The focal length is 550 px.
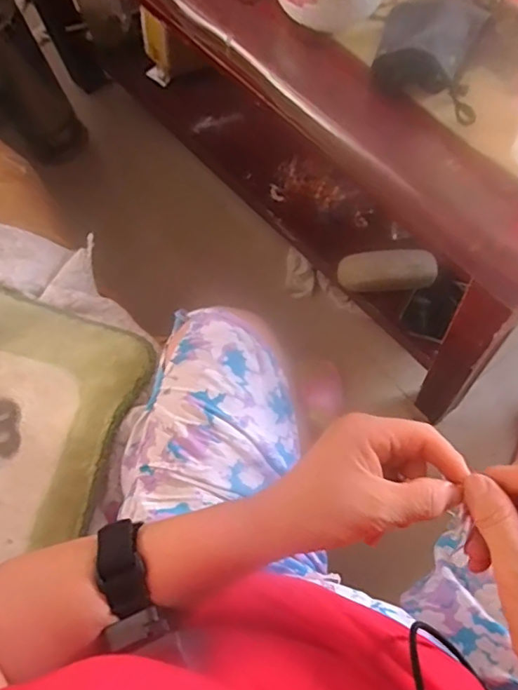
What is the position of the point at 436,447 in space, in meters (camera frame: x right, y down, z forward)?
(0.103, 0.060, 0.302)

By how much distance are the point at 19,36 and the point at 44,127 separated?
16.1 centimetres

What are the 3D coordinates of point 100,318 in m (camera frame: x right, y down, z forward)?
(-0.173, -0.024, 0.639)

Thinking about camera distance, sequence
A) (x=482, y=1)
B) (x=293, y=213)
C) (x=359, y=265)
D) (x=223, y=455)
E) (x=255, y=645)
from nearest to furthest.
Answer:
(x=255, y=645) → (x=223, y=455) → (x=482, y=1) → (x=359, y=265) → (x=293, y=213)

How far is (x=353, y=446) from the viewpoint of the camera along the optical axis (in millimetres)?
299

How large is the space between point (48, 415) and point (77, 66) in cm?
99.2

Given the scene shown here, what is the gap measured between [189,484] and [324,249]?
1.992ft

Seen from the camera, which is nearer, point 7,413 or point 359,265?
point 7,413

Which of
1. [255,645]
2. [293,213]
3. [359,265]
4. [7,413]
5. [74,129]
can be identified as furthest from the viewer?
[74,129]

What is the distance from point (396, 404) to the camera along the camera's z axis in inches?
37.53

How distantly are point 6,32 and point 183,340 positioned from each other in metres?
0.794

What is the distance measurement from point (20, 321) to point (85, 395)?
4.69 inches

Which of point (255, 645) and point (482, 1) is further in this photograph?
point (482, 1)

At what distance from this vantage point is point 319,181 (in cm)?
97.7

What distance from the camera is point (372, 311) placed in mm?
901

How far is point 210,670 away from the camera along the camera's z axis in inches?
10.87

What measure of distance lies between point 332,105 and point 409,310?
0.362 meters

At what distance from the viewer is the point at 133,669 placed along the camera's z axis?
0.868ft

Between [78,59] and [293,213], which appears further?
[78,59]

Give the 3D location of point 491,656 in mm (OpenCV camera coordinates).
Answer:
(178, 238, 373)

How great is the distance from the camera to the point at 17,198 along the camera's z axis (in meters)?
0.732

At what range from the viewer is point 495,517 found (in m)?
0.276

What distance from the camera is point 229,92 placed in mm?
1071
